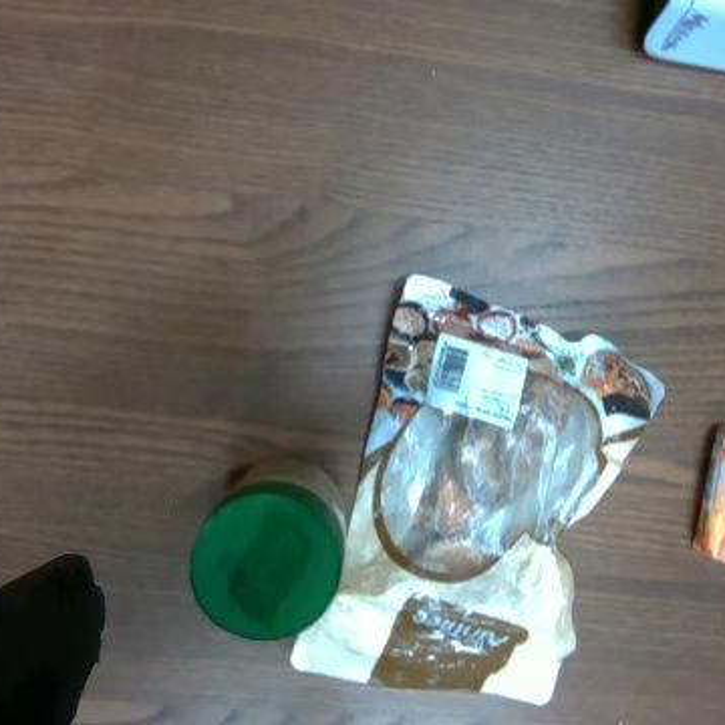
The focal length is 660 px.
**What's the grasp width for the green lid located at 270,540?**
0.063 m

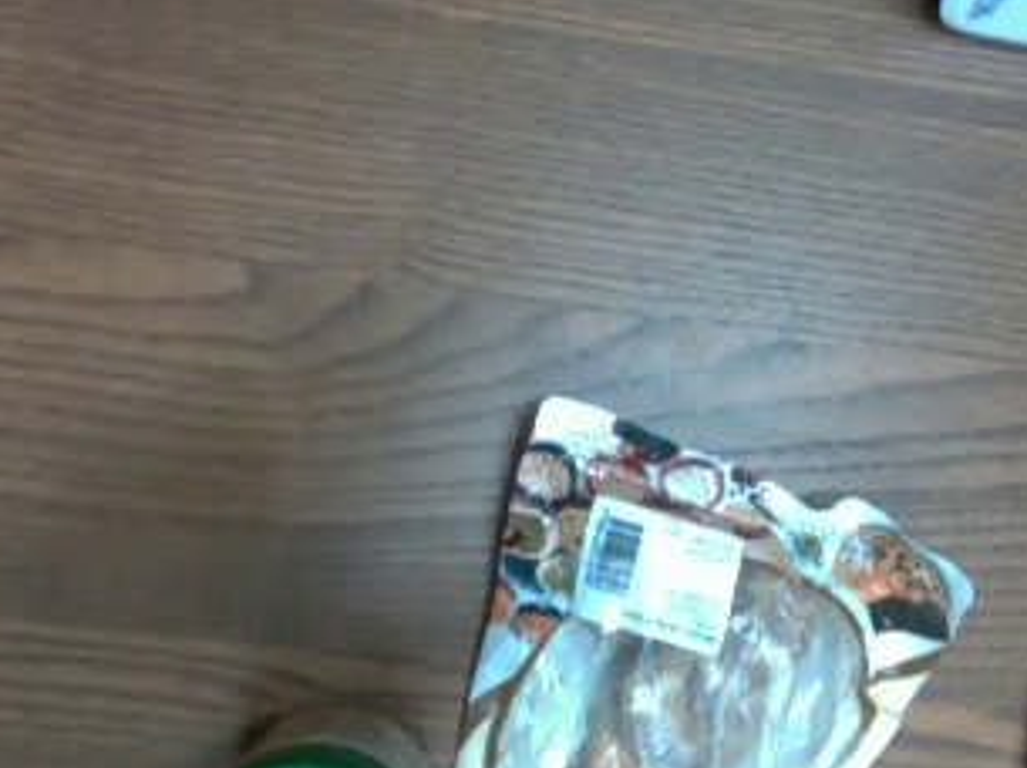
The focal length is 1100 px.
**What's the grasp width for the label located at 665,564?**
0.048 m

